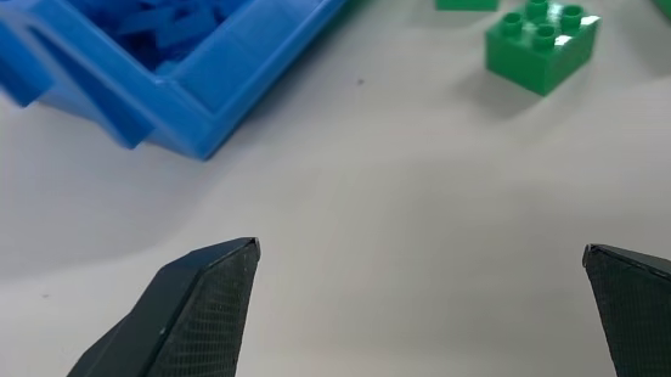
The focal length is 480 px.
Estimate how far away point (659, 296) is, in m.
0.07
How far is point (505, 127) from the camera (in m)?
0.19
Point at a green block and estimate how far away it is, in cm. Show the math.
Location: (541, 43)
Opposite edges: (500, 21), (584, 63)
Apparent size = sqrt((584 - 500)^2 + (63 - 21)^2) = 94 px
True size ≈ 3.8 cm
Distance = focal length * true size / apparent size = 480 * 3.8 / 94 = 19.4 cm
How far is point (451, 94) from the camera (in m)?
0.20
